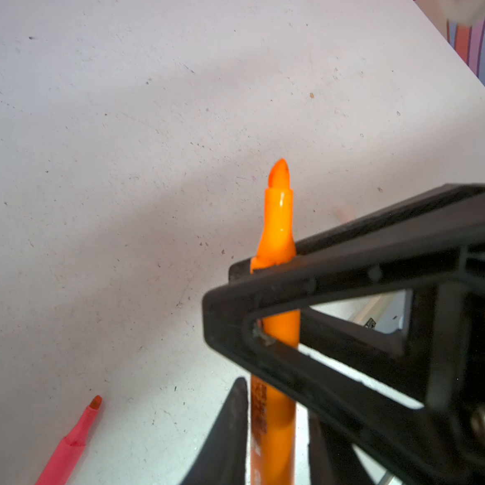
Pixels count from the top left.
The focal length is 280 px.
Input: Suppose the robot is aiming for the pink pen @ <62, 463> but is positioned above the orange pen @ <272, 404> by mistake. To fix this, should it move left or right?
Output: left
Input: When laying out callouts, which side of the pink pen @ <62, 463>, left or right, is nearer the gripper?
Output: right
